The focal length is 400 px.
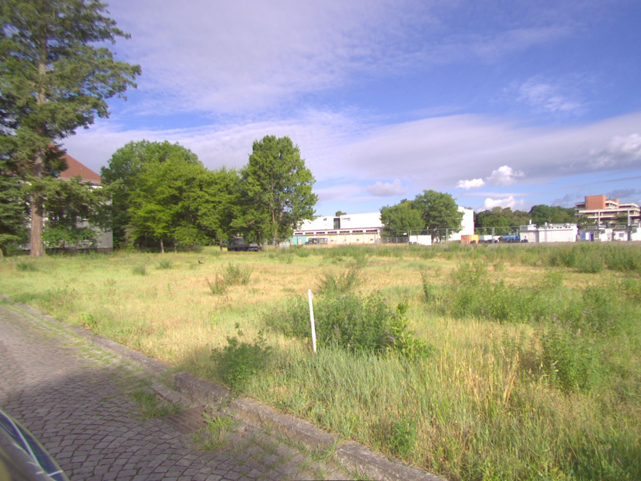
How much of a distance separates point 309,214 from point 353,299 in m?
29.6

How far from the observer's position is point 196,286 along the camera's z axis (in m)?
13.5

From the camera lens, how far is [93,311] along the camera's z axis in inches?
323

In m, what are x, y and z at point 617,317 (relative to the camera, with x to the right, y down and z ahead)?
(3.96, 1.00, 5.16)

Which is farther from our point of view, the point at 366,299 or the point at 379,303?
the point at 366,299

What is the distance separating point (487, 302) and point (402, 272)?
951 cm

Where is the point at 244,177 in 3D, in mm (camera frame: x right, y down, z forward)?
(-7959, -6371, 42235)

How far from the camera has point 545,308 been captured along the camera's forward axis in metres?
6.18

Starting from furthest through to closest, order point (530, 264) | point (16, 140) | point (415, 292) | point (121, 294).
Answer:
point (16, 140) > point (530, 264) > point (121, 294) > point (415, 292)

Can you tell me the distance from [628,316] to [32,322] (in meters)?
10.9

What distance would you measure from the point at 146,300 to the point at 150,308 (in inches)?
52.2

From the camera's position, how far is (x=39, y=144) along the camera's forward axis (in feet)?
107

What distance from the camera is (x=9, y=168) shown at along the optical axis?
35.3 m

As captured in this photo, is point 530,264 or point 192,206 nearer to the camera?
point 530,264

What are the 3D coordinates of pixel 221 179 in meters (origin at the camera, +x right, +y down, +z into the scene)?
(-11.60, -6.94, 47.62)

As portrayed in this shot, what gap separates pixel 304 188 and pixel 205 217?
12992 millimetres

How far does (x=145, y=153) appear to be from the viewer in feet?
211

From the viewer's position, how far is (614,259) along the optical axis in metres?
13.2

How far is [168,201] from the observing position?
49093mm

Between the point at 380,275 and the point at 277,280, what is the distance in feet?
13.0

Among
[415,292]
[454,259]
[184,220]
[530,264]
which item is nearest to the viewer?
[415,292]

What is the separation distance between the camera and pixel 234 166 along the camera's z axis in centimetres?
4816

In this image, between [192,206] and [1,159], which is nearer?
[1,159]
